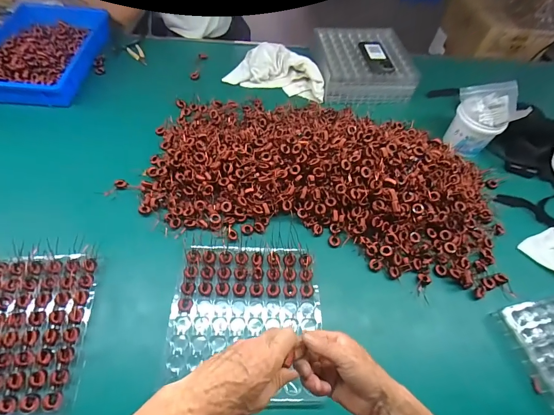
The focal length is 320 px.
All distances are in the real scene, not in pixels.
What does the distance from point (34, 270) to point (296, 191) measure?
56.0cm

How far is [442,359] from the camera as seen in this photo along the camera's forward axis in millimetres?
611

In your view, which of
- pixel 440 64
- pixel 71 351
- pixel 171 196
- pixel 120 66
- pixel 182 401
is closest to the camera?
pixel 182 401

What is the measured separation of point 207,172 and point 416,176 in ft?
1.57

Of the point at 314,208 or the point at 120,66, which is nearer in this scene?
the point at 314,208

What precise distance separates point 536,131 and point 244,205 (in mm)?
785

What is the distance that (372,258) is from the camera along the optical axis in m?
0.70

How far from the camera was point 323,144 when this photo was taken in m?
0.75

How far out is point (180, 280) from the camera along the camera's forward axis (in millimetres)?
640

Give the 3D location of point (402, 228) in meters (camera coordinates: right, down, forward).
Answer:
(0.276, 0.046, 0.705)

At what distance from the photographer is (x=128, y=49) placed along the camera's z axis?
1.09 metres

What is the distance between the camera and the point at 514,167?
0.89m

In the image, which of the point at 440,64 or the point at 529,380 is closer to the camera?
the point at 529,380

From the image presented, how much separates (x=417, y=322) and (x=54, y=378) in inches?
25.97

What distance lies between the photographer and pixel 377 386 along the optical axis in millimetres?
361

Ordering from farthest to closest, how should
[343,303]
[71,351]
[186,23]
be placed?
1. [186,23]
2. [343,303]
3. [71,351]

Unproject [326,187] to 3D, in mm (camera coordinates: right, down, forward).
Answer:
(113, -46, 736)

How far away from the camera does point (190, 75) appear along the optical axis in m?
1.02

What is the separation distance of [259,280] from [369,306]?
233 millimetres

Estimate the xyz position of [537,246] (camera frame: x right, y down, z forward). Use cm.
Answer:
(62.7, 9.5, 76.9)

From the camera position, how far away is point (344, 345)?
39.2cm

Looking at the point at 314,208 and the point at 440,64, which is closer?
the point at 314,208

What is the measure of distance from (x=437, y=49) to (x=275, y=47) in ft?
3.09
